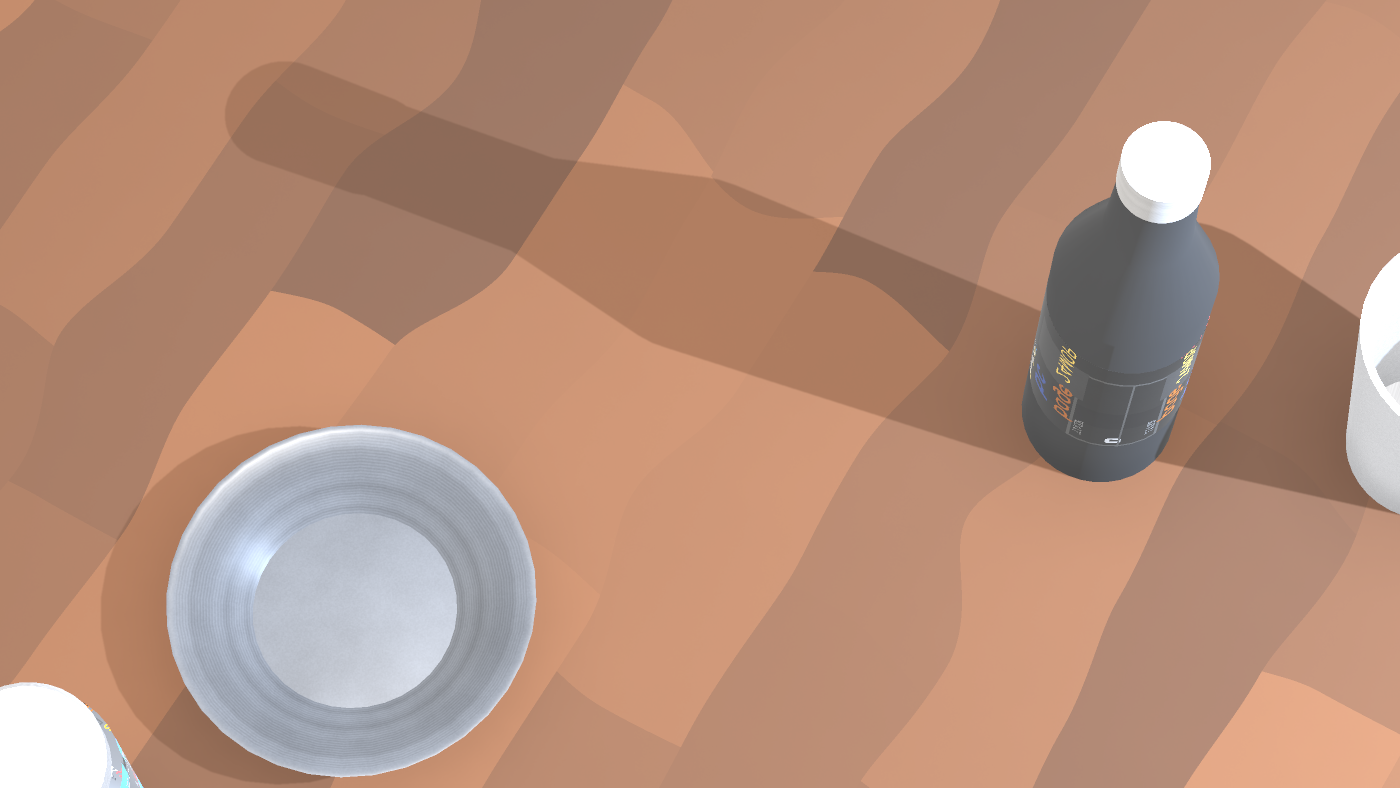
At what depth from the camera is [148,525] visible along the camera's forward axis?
4.604 feet

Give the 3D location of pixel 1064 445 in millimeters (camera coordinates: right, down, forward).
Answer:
(140, 20, 1384)

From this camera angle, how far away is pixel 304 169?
1459 mm

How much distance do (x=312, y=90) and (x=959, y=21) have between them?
267 mm

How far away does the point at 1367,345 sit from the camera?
1308mm

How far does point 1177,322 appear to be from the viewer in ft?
4.18

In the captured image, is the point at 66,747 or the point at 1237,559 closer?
the point at 66,747

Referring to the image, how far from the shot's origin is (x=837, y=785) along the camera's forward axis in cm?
136.4

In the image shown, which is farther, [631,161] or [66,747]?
[631,161]

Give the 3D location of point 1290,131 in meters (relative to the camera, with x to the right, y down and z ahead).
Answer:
(0.240, -0.107, 1.463)

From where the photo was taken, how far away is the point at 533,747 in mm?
1370

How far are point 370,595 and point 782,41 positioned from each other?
0.29 metres

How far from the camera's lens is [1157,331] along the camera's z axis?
4.178 ft

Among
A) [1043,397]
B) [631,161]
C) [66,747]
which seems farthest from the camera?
[631,161]

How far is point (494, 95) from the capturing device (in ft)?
4.83

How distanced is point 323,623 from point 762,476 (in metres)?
0.18

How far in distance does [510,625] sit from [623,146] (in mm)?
213
